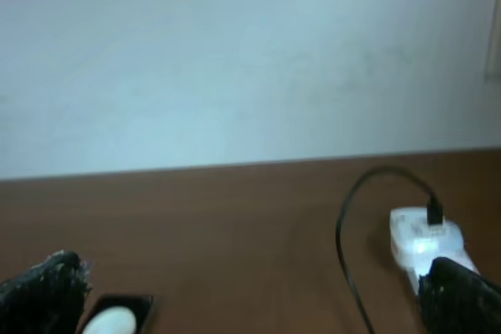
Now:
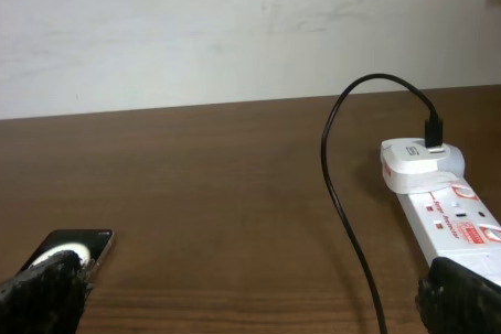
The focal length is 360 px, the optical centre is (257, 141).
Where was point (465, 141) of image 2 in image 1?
[466, 209]
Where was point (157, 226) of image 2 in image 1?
[192, 292]
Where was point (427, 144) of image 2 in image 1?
[429, 222]
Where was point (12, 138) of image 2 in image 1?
[56, 196]
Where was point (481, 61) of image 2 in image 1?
[483, 127]
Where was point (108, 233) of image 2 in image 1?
[150, 298]
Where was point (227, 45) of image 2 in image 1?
[249, 114]
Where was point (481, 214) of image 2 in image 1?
hidden
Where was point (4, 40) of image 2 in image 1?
[53, 109]
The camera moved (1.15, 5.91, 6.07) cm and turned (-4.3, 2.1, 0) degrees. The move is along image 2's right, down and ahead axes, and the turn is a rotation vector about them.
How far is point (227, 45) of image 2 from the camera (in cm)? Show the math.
Match in image 1: (249, 114)
Lens distortion: small
Without the rotation = (249, 114) rotated by (4.3, -2.1, 0) degrees = (236, 87)
Parallax in y = 87 - 45 = 42 px
Pixels from centre = 87 - 141 = -54 px
Depth = (focal length · move down - pixels from centre · move ahead) / parallax = (360 · 5.91 - (-54) · 6.07) / 42 = (2127.6 - (-327.78)) / 42 = 2455.38 / 42 = 58.5 cm
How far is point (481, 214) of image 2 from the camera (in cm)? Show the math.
Match in image 1: hidden, so can't triangulate
Depth by eye ≈ 31.0 cm
